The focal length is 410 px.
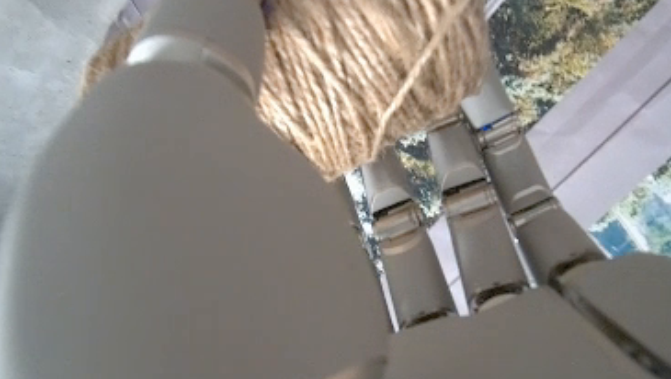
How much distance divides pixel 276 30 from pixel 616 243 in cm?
38.1

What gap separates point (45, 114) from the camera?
88.3 cm

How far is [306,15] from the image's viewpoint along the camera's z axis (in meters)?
0.100

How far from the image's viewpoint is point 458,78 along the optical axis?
0.339 feet

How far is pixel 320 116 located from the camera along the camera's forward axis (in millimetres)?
105

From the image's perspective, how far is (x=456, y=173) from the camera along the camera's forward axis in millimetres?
124

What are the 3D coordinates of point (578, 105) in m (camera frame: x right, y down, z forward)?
(0.233, -0.073, 0.385)

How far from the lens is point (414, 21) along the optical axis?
9.8cm

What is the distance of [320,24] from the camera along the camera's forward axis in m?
0.099

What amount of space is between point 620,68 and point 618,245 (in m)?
0.149

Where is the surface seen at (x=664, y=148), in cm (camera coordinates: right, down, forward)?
(29.1, -3.3, 34.8)

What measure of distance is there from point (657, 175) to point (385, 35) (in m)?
0.371

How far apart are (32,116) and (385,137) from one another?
990 mm

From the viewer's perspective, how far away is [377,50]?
99 millimetres

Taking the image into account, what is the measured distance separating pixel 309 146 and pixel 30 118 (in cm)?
98.2

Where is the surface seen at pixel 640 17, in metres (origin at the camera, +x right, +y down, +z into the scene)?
(0.279, -0.144, 0.368)

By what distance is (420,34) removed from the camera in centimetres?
9.8
